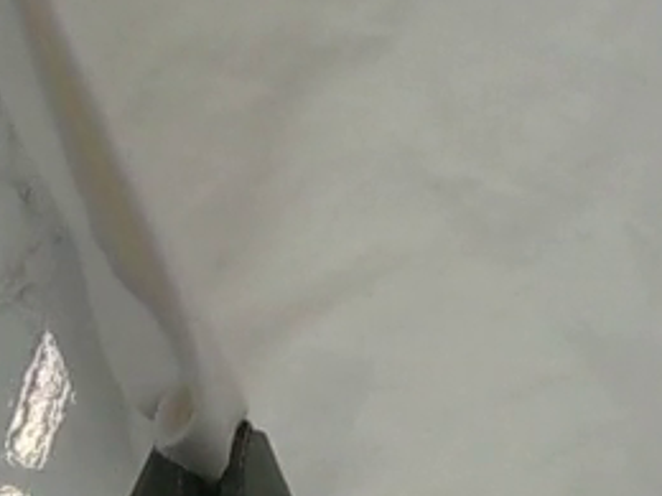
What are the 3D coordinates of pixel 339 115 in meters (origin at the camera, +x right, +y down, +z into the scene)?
(0.002, -0.034, 0.262)

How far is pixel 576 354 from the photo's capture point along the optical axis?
1.074 feet

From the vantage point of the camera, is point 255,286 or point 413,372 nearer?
point 255,286

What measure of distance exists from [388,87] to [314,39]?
0.084ft

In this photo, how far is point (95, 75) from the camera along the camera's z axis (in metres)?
0.229

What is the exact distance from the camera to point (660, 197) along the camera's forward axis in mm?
323

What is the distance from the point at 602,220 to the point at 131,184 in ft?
0.490

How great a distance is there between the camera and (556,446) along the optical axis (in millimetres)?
335

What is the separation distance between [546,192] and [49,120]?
0.481 ft

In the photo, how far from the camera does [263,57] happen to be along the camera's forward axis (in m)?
0.247

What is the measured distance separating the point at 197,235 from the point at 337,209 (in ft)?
0.130

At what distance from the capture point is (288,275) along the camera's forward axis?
0.880 ft

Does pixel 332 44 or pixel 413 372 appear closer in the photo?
pixel 332 44

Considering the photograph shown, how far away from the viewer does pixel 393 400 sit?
0.298 m

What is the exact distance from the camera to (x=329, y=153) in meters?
0.264

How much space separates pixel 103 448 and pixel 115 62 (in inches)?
3.94

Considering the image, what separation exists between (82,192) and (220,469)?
0.133m

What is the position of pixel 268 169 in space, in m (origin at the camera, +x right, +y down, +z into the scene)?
(-0.016, -0.020, 0.257)

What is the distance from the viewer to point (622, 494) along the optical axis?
0.358 meters

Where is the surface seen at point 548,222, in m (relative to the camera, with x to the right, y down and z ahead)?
(0.064, -0.007, 0.305)
